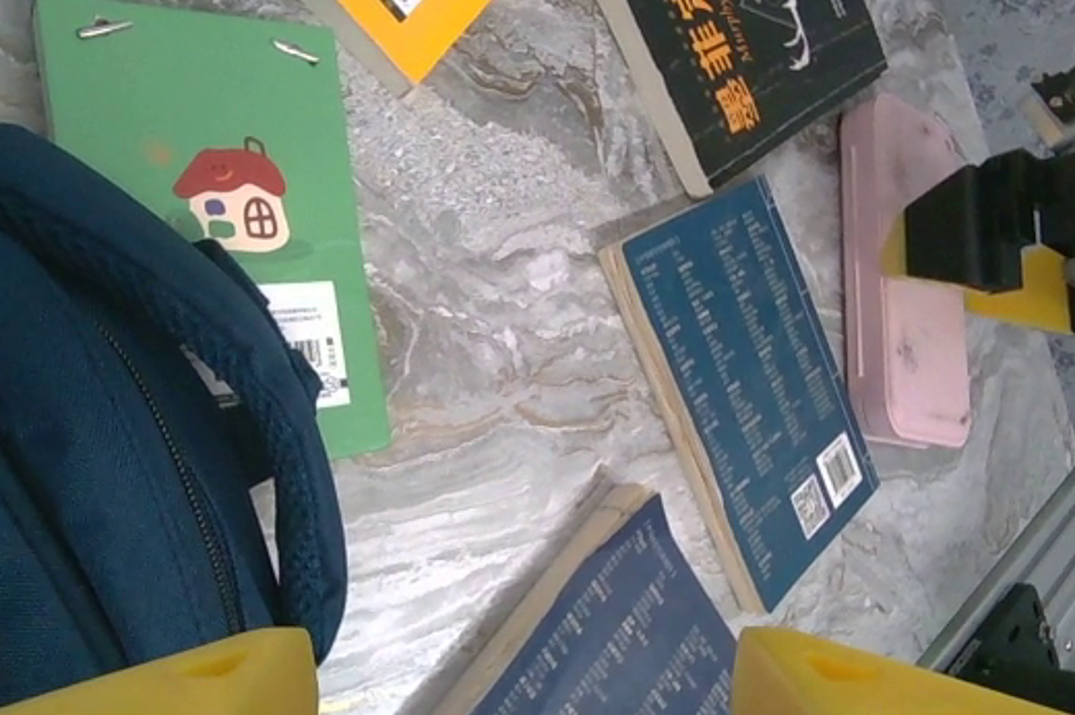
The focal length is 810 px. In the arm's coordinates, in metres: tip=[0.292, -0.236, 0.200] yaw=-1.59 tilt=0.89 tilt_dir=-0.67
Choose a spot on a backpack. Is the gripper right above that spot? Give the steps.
Backpack: pixel (50, 523)
Going straight down, the gripper lands at: (221, 606)
Error right in the image ~ -0.035 m
Error up in the image ~ 0.017 m
Image right, in the arm's axes = (cos(yaw), sin(yaw)) = (cos(-1.59), sin(-1.59)) = (-0.019, -1.000)
Image up, in the arm's axes = (-sin(yaw), cos(yaw)) = (1.000, -0.019)
Move = error right * image right + error up * image up = -0.035 * (-0.019, -1.000) + 0.017 * (1.000, -0.019) = (0.018, 0.035) m
Target = tip + move = (0.292, -0.236) + (0.018, 0.035) = (0.310, -0.201) m
Length of the move = sqrt(0.018**2 + 0.035**2) = 0.039 m
Lined up (within 0.02 m)? 0.039 >= 0.02, so no
